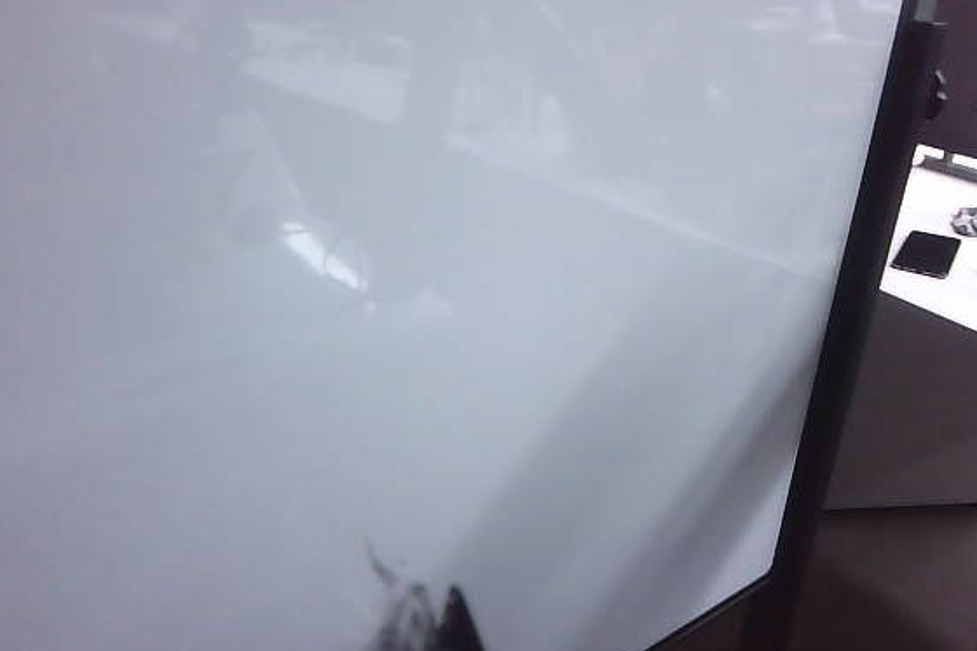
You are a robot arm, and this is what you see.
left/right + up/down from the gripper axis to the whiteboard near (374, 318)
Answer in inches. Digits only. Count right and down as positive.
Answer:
[-2.1, 3.9]
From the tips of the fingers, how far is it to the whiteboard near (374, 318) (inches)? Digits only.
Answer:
10.5
